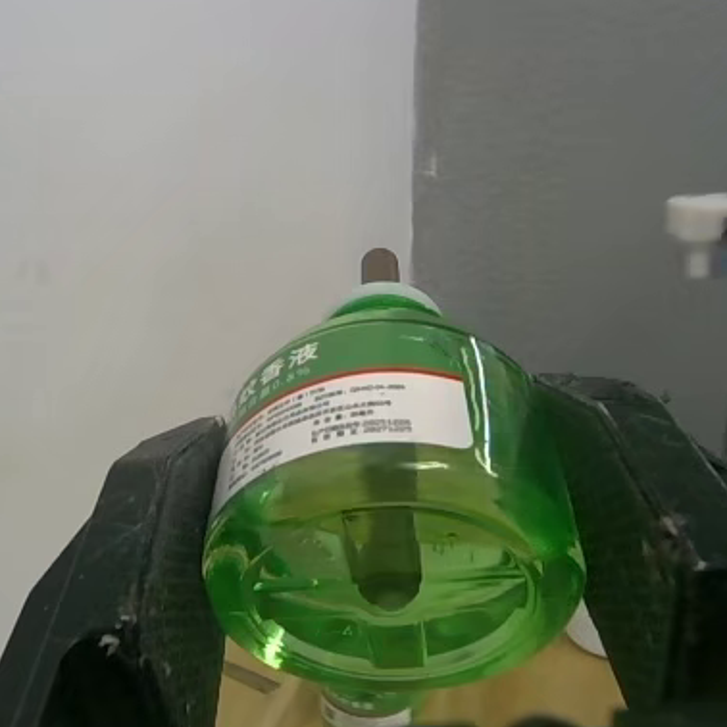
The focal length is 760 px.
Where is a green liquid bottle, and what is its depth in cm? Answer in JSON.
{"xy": [395, 558], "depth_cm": 8.3}
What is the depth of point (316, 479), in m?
0.080
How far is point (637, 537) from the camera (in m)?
0.069
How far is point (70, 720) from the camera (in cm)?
6.2
